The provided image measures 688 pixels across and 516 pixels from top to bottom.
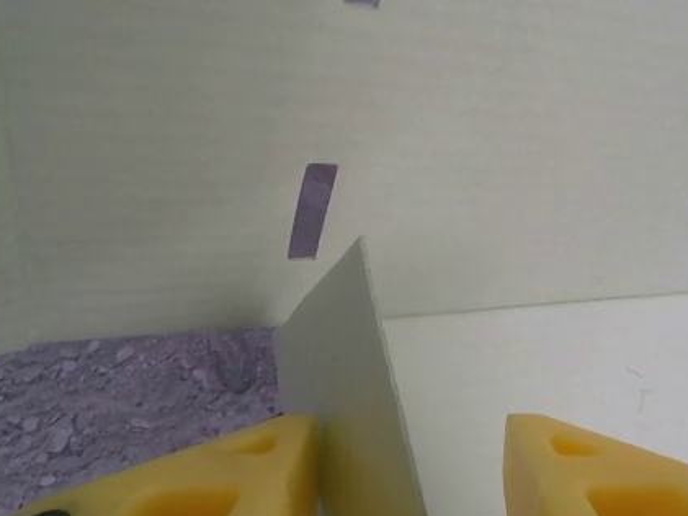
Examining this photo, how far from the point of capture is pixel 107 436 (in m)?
0.16

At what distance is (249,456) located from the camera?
0.08 m

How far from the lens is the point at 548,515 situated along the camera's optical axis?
0.215 ft

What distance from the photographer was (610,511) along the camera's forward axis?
71 millimetres

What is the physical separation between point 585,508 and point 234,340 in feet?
0.39

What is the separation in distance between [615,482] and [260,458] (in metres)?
0.04

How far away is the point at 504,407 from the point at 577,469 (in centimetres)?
9.3

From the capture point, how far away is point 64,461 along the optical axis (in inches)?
6.13

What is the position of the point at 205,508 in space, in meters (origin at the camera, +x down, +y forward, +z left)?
(0.028, 0.076, 0.015)

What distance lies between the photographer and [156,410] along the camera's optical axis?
0.533 ft

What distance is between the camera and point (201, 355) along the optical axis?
0.17m

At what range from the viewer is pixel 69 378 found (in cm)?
16.2

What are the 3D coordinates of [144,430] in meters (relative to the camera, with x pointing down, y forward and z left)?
(0.041, 0.161, 0.047)

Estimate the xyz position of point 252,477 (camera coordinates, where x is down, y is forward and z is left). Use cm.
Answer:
(2.4, 7.4, 1.0)

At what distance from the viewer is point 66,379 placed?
0.531 feet
